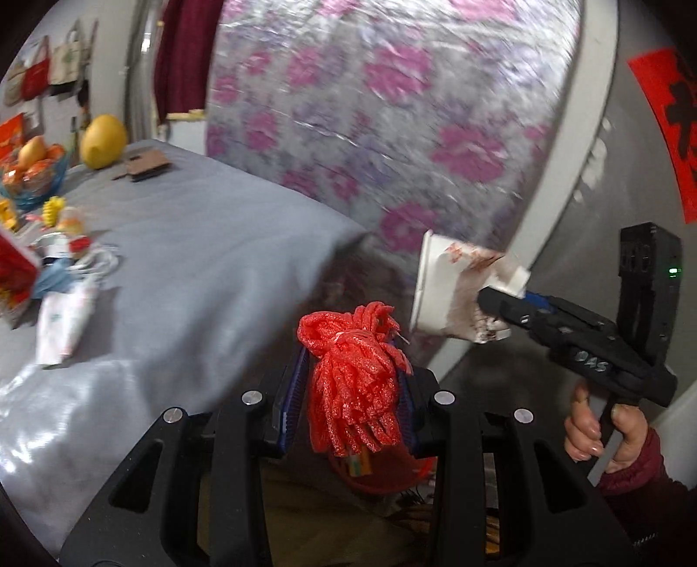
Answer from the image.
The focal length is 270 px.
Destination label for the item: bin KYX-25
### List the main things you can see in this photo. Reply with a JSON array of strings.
["table with grey cover", "large yellow round fruit", "bowl of fruit", "hanging bags", "dark red curtain", "floral sheet", "red paper with dark writing", "red stringy bundle", "stained white cup-like container", "black grippers", "hand"]

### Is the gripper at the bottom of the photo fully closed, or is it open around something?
Partly open, around an object.

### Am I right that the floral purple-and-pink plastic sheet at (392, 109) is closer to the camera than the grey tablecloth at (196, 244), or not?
No

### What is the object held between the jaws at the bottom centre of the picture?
It is a bundle of red, stringy, net-like material.

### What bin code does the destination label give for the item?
The label gives bin code KYX-25.

